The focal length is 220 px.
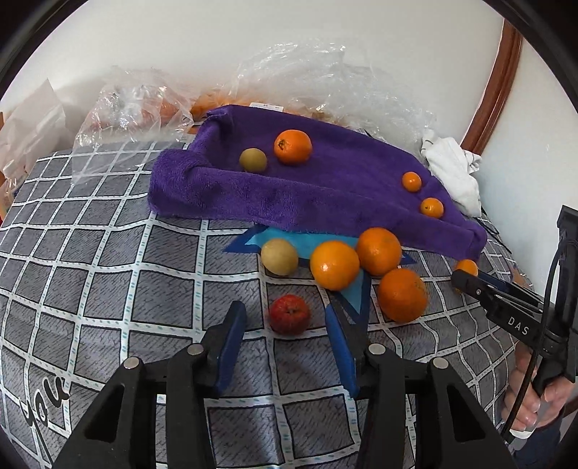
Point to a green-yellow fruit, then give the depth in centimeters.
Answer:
[252, 159], 19.8 centimeters

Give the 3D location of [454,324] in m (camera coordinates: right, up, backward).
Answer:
(0.158, -0.069, -0.155)

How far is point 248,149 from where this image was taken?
0.20 meters

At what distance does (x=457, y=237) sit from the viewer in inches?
8.01

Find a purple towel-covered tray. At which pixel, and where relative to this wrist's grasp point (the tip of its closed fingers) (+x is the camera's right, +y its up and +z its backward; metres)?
[325,188], offset (0.031, 0.083, -0.035)

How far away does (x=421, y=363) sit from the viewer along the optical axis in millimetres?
69

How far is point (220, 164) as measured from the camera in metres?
0.20

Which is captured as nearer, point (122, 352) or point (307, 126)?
point (122, 352)

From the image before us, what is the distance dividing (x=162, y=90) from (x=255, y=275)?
0.988 ft

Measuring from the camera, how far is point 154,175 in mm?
141

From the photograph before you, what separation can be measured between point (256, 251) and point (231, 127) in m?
0.17

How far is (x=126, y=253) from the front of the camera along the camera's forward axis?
0.12m

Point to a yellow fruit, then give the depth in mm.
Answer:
(279, 257), 139 mm

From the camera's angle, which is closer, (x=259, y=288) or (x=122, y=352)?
(x=122, y=352)

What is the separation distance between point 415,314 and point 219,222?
16.0 centimetres

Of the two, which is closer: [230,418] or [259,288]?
[230,418]

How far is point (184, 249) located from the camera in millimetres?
143

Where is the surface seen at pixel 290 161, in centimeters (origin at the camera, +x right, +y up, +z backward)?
(0.5, 9.7, -22.7)

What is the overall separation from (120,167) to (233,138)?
0.14 m

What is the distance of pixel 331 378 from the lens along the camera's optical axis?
109 millimetres

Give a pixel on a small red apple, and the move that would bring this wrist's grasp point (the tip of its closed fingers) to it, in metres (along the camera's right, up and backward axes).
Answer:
(289, 314), offset (0.003, 0.001, 0.014)
